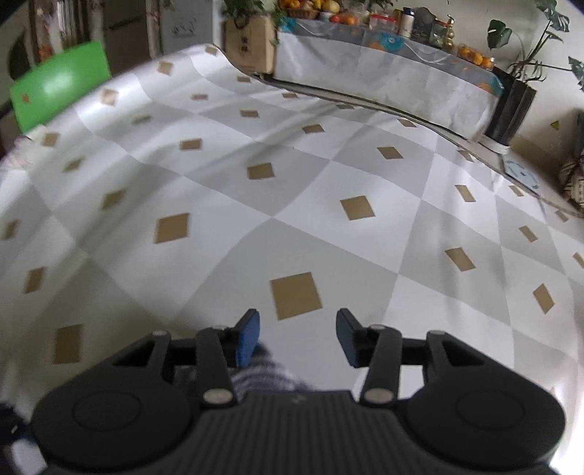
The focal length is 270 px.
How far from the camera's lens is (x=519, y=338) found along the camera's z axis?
0.241 meters

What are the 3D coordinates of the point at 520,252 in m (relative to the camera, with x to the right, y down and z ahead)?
(0.398, -0.002, 0.366)

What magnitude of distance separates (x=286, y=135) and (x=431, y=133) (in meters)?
0.363

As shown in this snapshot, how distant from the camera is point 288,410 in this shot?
0.051 m

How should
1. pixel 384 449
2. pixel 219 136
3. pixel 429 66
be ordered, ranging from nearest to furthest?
1. pixel 384 449
2. pixel 219 136
3. pixel 429 66

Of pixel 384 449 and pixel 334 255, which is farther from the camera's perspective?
pixel 334 255

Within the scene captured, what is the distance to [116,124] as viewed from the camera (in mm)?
476

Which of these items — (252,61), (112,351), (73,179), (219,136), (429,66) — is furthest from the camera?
(252,61)

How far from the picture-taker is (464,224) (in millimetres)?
393

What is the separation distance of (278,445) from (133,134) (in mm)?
606

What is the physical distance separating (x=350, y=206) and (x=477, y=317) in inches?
9.06

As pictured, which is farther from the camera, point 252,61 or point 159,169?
point 252,61

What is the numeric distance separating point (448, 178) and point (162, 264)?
1.682ft

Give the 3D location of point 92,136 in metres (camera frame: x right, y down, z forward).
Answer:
(-0.467, -0.268, 0.445)

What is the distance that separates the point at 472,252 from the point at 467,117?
1148mm

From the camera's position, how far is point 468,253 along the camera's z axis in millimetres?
354

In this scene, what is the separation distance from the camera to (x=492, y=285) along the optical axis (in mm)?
311

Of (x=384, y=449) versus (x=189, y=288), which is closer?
(x=384, y=449)

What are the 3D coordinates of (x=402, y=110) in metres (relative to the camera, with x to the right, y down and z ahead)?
(0.546, -0.748, 1.208)

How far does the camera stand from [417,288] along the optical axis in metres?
0.285

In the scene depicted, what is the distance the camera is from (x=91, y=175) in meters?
0.377

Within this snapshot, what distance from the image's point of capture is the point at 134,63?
50.72 inches

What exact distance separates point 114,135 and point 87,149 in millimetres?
70
